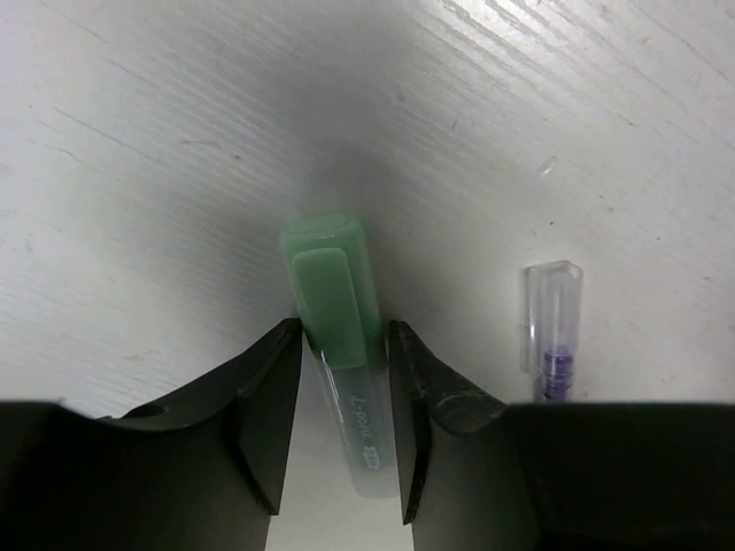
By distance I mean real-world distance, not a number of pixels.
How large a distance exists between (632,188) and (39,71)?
0.159 meters

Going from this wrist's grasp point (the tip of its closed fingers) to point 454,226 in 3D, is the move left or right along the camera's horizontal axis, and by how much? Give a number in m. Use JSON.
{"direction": "right", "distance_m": 0.033}

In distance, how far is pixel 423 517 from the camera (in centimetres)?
7.1

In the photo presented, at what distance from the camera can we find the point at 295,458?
186 mm

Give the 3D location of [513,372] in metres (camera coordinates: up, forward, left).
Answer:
(-0.033, 0.159, -0.055)

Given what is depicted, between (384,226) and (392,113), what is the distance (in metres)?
0.032

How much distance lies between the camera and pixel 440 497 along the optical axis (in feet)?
0.194

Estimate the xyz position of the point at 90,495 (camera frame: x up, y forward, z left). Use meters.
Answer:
(-0.021, 0.042, 0.026)

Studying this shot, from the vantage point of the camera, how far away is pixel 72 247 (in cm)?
13.8

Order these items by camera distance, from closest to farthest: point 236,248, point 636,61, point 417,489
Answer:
1. point 417,489
2. point 636,61
3. point 236,248

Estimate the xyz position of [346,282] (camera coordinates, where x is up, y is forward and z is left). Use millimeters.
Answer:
(-1, 129, 4)

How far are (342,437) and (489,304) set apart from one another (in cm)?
7.6

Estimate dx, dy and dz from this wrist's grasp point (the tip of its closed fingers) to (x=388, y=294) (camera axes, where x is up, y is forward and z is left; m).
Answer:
(0.012, -0.006, -0.015)

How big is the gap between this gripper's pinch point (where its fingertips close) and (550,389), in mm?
76

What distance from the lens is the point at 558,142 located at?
119 mm

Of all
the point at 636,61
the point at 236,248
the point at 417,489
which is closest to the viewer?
the point at 417,489

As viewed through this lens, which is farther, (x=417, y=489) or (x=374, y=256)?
(x=374, y=256)

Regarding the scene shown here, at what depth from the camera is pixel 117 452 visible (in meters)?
0.046

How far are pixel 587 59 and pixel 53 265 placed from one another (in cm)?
16.3

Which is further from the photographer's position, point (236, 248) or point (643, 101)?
point (236, 248)

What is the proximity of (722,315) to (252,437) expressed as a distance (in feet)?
0.499

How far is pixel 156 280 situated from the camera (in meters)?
0.143

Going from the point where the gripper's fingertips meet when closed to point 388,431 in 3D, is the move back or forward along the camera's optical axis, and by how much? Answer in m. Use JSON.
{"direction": "forward", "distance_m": 0.019}

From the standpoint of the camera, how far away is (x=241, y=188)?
12.7cm

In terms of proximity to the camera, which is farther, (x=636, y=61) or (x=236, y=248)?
(x=236, y=248)

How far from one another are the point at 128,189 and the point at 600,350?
15.9cm

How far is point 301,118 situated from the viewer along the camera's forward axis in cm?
11.7
